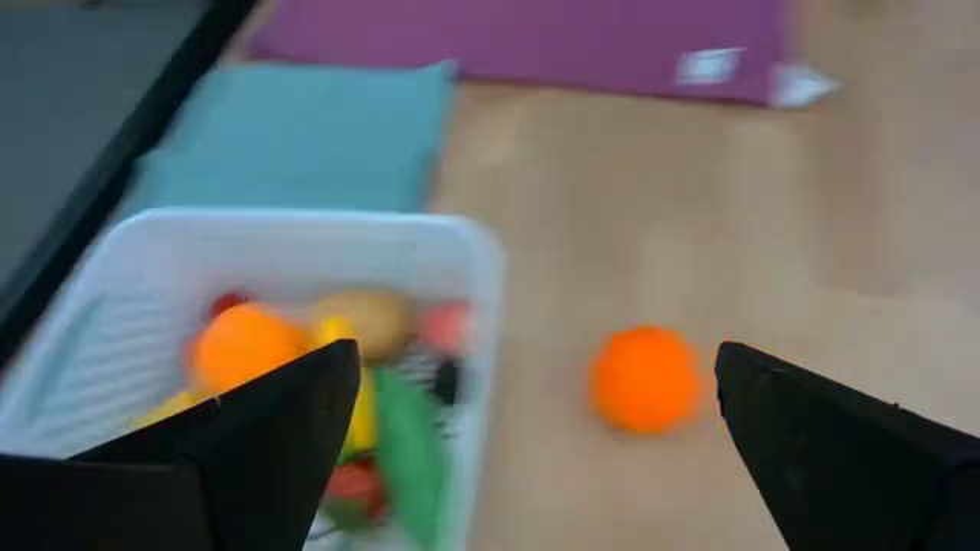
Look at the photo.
Suppose the image is cut down the middle and the two halves trade places. Would the orange at <645, 365> then sit in the right-hand half? no
Within the frame, could more equal-width items be lined up side by side to the left of the orange at <645, 365> than to its right? yes
